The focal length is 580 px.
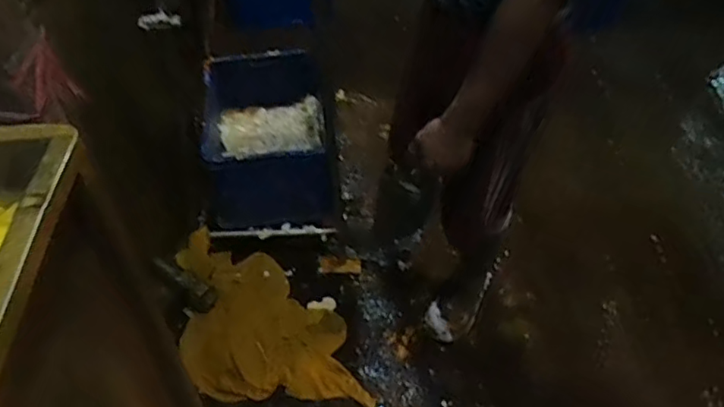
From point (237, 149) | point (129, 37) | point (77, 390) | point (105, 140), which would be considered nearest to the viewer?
point (77, 390)

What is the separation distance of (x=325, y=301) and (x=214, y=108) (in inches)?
26.89

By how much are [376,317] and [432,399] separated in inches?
10.56

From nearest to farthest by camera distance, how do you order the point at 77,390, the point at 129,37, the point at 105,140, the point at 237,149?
the point at 77,390, the point at 129,37, the point at 105,140, the point at 237,149

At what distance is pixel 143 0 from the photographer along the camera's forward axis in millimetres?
1135

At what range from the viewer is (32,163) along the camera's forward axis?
2.272ft

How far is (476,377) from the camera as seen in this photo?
4.955 ft

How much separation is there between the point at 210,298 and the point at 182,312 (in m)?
0.078

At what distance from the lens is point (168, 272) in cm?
148.9

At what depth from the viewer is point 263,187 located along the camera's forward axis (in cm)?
154.1

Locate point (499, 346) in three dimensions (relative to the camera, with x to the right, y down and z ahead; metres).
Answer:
(0.378, 0.392, 1.601)

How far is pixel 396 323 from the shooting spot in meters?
1.592

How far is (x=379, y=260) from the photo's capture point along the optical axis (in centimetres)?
173.0

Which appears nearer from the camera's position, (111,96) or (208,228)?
(111,96)

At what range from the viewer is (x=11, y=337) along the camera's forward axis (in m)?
0.545

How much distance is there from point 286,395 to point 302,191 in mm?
511

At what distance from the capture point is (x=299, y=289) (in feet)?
5.771

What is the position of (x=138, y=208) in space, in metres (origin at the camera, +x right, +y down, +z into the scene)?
(-0.631, 0.014, 1.646)

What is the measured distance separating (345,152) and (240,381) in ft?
2.859

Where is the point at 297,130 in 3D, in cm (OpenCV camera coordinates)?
(-19.7, -22.5, 179.4)

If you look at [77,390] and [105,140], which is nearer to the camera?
[77,390]

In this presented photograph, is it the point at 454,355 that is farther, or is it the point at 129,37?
the point at 454,355

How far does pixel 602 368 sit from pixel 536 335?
20.5 centimetres
